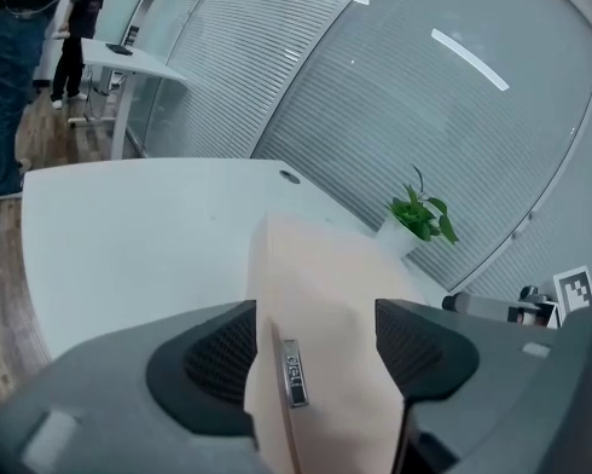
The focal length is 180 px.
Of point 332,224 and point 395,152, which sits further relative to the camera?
point 395,152

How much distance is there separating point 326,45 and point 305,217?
0.719m

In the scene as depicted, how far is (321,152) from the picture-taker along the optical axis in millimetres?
666

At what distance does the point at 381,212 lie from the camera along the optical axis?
2.128ft

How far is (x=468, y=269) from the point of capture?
0.563 metres

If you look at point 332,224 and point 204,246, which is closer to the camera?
point 204,246

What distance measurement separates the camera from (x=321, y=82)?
55.6cm

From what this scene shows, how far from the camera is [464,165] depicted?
44.8cm

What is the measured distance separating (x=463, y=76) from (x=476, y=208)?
495mm

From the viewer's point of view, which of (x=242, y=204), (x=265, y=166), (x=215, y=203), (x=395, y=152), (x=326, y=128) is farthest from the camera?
(x=326, y=128)

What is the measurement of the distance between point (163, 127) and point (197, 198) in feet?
4.450

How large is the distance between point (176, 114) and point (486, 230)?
1779 millimetres

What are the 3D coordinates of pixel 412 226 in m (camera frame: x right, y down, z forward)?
(0.250, -0.017, 0.345)

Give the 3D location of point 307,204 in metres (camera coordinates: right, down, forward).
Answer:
(0.026, -0.076, 0.425)

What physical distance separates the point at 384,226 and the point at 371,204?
29.1 cm

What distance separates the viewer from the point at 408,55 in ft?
1.245

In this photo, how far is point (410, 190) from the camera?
37.6 centimetres

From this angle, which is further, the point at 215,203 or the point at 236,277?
the point at 215,203

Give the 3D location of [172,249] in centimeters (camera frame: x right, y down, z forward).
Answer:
(-12.9, 1.6, 17.6)

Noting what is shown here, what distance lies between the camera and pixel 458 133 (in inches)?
16.48

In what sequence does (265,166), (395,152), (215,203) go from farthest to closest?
(395,152), (265,166), (215,203)

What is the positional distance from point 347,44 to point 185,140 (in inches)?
41.11

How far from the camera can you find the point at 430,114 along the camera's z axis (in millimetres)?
439
